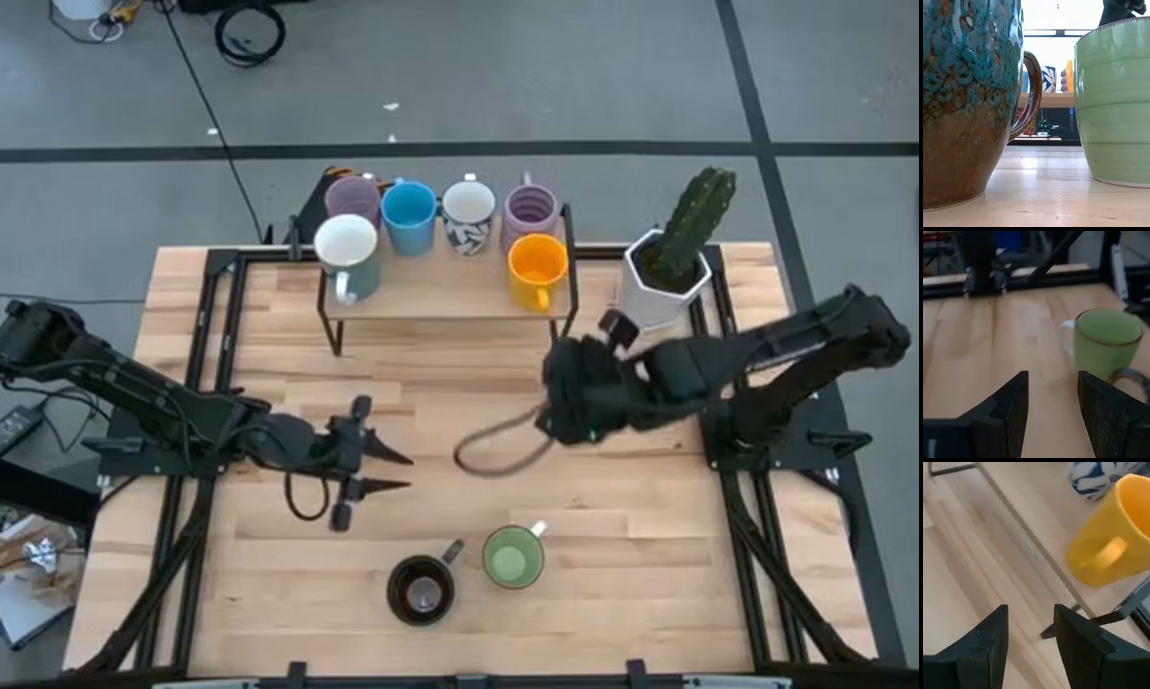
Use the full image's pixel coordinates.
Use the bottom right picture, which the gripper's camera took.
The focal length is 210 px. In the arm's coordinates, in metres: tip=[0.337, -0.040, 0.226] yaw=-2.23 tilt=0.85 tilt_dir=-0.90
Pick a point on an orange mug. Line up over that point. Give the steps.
Orange mug: at (1132, 531)
Going straight down, the gripper lands at: (979, 654)
Error right in the picture ~ 0.088 m
Error up in the picture ~ 0.074 m
Picture right, in the arm's axes = (cos(yaw), sin(yaw)) = (cos(-2.23), sin(-2.23)) = (-0.612, -0.790)
Picture up, in the arm's axes = (-sin(yaw), cos(yaw)) = (0.790, -0.612)
Move = error right * picture right + error up * picture up = 0.088 * (-0.612, -0.790) + 0.074 * (0.790, -0.612) = (0.005, -0.115) m
Goal = tip + move = (0.337, -0.040) + (0.005, -0.115) = (0.342, -0.155) m
Distance to move = sqrt(0.005**2 + (-0.115)**2) = 0.115 m
Already lined up (within 0.02 m)? 0.115 >= 0.02, so no
